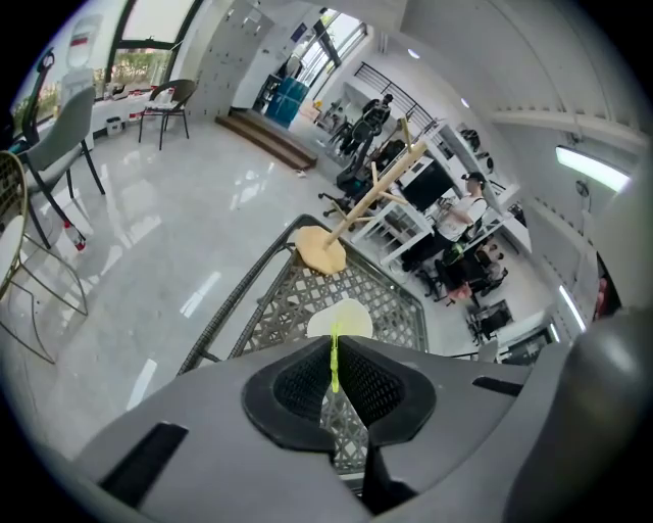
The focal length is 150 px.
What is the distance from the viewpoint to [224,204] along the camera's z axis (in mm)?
1051

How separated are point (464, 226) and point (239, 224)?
2.17m

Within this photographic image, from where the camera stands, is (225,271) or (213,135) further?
(213,135)

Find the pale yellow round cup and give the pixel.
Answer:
(347, 319)

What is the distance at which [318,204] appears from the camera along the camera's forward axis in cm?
174.0

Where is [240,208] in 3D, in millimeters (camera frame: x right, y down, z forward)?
(-723, -422, 1119)

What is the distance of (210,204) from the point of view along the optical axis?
97.6 cm

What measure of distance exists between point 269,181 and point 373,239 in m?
1.49

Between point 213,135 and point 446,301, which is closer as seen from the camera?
point 213,135

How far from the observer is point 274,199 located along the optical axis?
138.7 cm

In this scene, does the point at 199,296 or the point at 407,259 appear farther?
the point at 407,259

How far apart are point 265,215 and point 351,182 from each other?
0.93 meters

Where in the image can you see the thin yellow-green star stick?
(334, 369)

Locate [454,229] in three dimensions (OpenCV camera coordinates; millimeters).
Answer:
(1393, -348, 1416)

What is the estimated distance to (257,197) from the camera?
1.28 m

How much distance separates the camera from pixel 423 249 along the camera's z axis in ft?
5.79

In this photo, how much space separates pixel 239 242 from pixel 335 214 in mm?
1187

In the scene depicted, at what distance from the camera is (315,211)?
5.377ft

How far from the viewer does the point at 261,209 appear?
123.9cm
